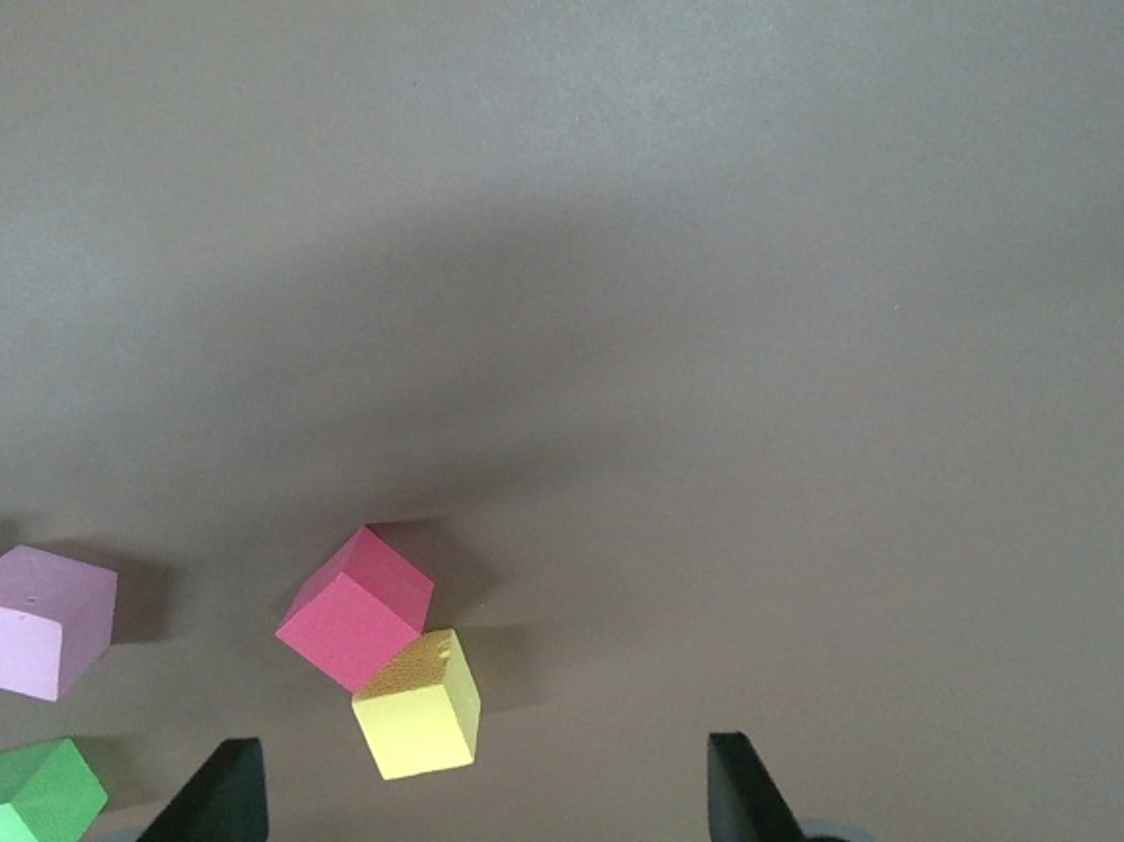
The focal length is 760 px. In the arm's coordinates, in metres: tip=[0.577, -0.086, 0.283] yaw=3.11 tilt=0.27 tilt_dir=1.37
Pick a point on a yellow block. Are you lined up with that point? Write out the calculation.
Yellow block: at (419, 710)
Spot straight below the gripper: (535, 388)
Offset right in the picture ≈ -0.069 m
Offset up in the picture ≈ -0.180 m
Picture right, in the arm's axes = (cos(yaw), sin(yaw)) = (cos(3.11), sin(3.11)) = (-1.000, 0.032)
Picture up, in the arm's axes = (-sin(yaw), cos(yaw)) = (-0.032, -1.000)
Move = offset right * picture right + offset up * picture up = -0.069 * (-1.000, 0.032) + (-0.180) * (-0.032, -1.000) = (0.075, 0.178) m
Target = tip + move = (0.577, -0.086) + (0.075, 0.178) = (0.652, 0.092) m
Length of the move = sqrt(0.075^2 + 0.178^2) = 0.193 m
Lined up (within 0.02 m)? 0.193 >= 0.02, so no
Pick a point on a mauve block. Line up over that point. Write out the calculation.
Mauve block: at (34, 617)
Spot straight below the gripper: (535, 388)
Offset right in the picture ≈ -0.285 m
Offset up in the picture ≈ -0.116 m
Picture right, in the arm's axes = (cos(yaw), sin(yaw)) = (cos(3.11), sin(3.11)) = (-1.000, 0.032)
Picture up, in the arm's axes = (-sin(yaw), cos(yaw)) = (-0.032, -1.000)
Move = offset right * picture right + offset up * picture up = -0.285 * (-1.000, 0.032) + (-0.116) * (-0.032, -1.000) = (0.289, 0.107) m
Target = tip + move = (0.577, -0.086) + (0.289, 0.107) = (0.866, 0.021) m
Length of the move = sqrt(0.289^2 + 0.107^2) = 0.308 m
Lined up before moving (within 0.02 m)? 0.308 >= 0.02, so no
